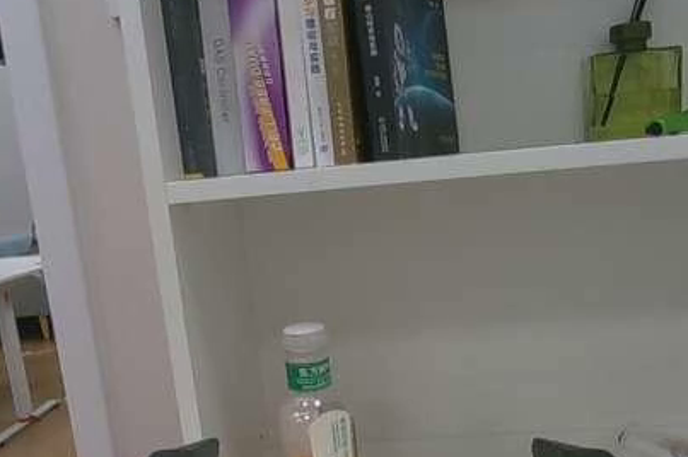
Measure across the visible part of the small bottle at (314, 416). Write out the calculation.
Real size ≈ 6.4 cm
Edge pixels: (280, 420), (348, 413)
Apparent size = √((348 − 280)² + (420 − 413)²) = 68 px
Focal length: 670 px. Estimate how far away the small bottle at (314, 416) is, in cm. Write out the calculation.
Distance from the camera = focal length × real size ÷ apparent size = 670 × 6.4 ÷ 68 = 63.1 cm
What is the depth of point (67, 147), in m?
0.811
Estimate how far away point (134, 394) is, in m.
0.873
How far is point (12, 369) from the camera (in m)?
3.015
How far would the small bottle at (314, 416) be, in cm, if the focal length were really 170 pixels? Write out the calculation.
Distance from the camera = focal length × real size ÷ apparent size = 170 × 6.4 ÷ 68 = 16.0 cm
